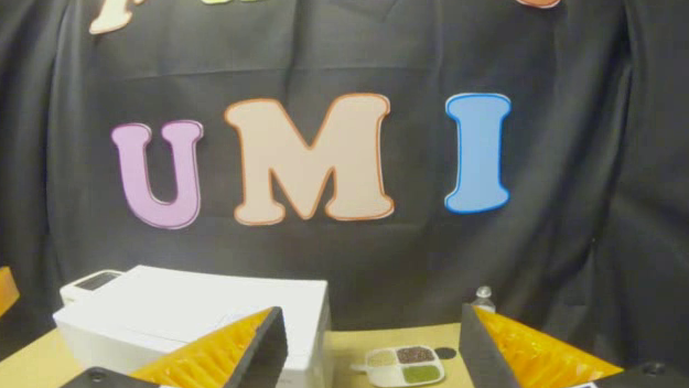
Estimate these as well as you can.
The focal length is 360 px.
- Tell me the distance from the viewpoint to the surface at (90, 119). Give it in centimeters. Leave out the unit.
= 78.6
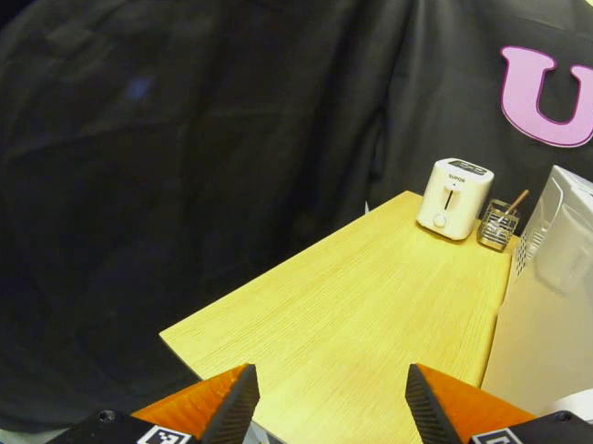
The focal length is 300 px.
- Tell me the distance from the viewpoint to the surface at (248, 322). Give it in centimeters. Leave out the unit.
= 32.2
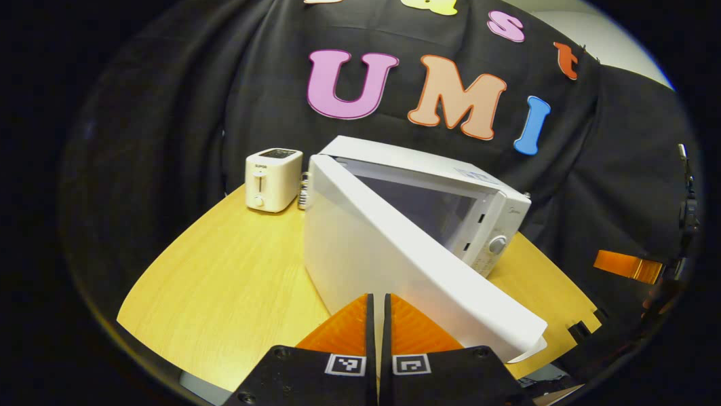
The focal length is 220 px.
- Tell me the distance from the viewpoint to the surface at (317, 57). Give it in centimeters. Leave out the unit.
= 59.9
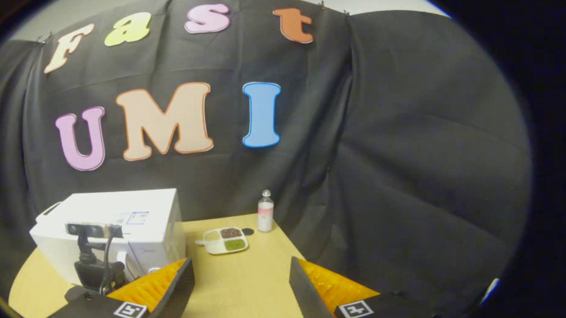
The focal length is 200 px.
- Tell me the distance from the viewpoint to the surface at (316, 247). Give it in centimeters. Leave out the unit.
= 98.4
